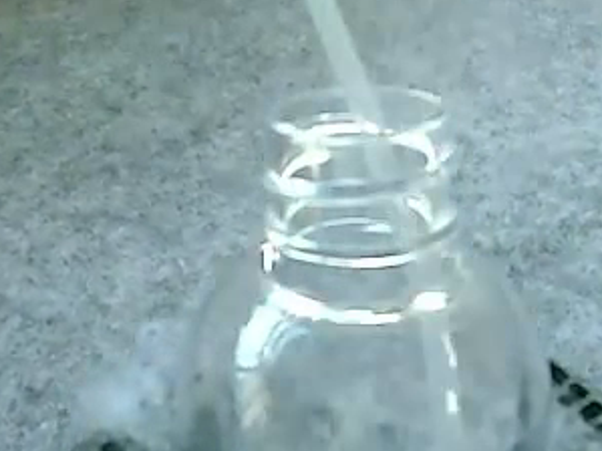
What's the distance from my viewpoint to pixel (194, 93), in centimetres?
Around 33.1 centimetres.
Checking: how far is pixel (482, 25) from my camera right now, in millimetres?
The depth is 365 millimetres.
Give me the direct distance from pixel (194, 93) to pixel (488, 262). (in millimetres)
It's about 127 millimetres.
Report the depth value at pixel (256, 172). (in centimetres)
Approximately 29.9 centimetres.
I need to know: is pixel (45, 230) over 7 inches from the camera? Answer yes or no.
yes
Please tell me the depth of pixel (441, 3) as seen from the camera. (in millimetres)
378 millimetres.
